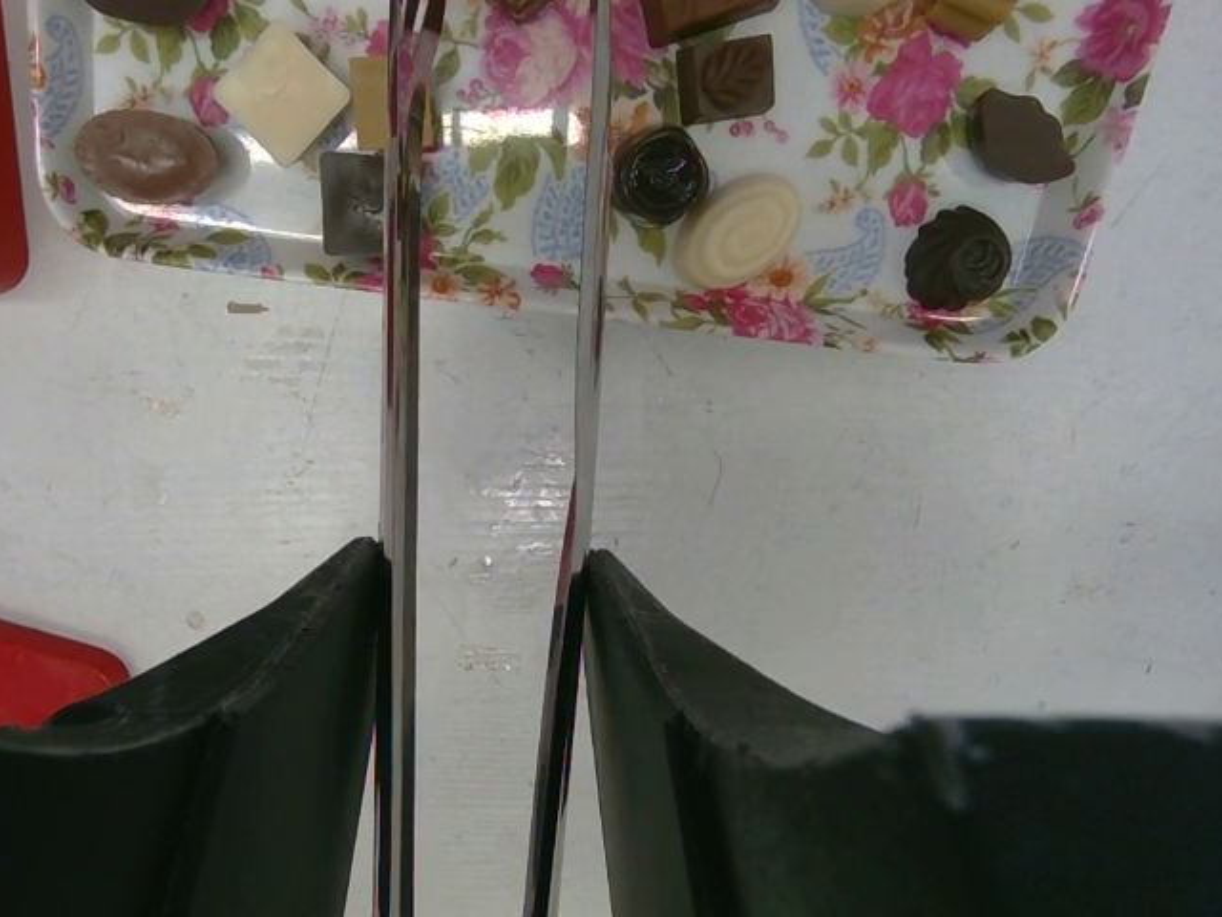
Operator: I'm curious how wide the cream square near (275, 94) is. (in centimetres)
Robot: Approx. 2.6 centimetres
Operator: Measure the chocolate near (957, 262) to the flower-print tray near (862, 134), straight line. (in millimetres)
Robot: Approx. 45 millimetres
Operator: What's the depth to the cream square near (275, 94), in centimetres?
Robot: Approx. 21.6 centimetres
